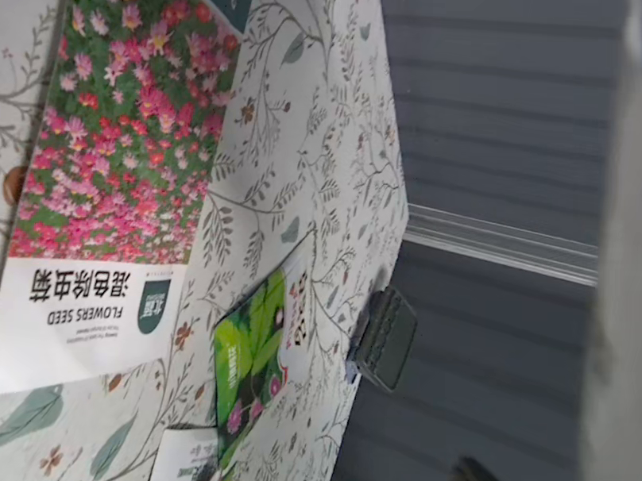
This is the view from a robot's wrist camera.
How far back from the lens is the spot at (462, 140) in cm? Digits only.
66.5

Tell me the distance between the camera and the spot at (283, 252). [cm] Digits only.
37.2

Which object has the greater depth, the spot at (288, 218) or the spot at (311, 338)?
spot at (311, 338)

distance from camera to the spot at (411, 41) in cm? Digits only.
54.6

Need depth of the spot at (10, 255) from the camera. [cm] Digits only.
14.7

